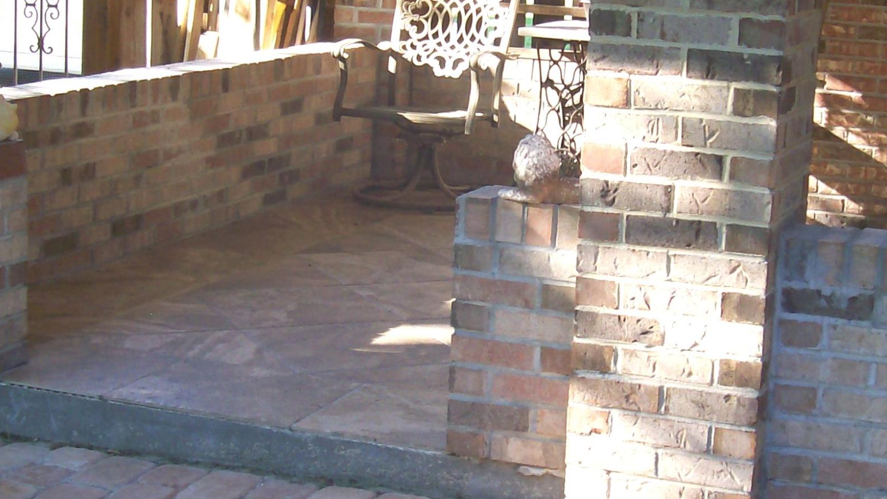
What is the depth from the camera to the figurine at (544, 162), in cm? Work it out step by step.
Opposite edges: (527, 134), (552, 202)
Physical span across the view ≈ 15.3 cm
Span in pixels = √((552 - 527)² + (202 - 134)²) = 72 px
Focal length ≈ 1760 px
Depth = focal length × physical span / span in pixels = 1760 × 15.3 / 72 = 374.0 cm
